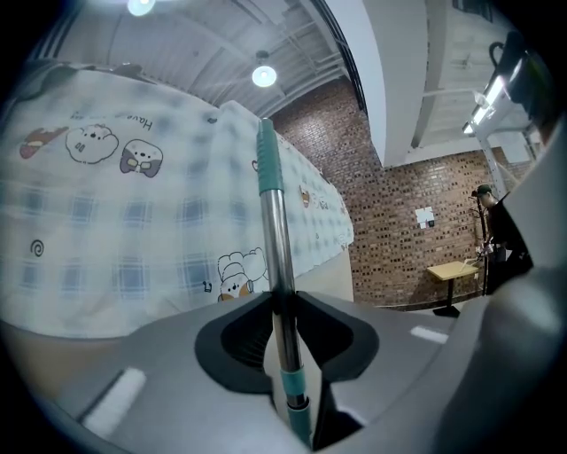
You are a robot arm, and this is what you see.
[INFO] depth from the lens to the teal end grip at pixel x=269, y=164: 4.8 inches
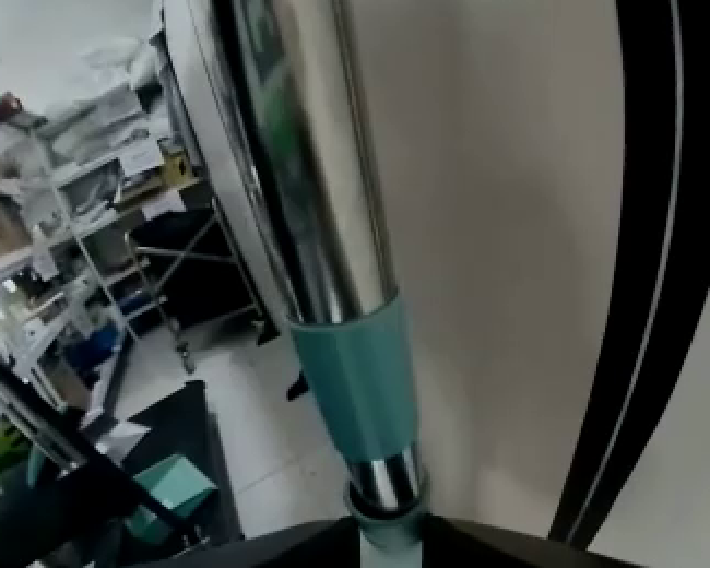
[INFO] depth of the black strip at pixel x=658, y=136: 3.0 inches
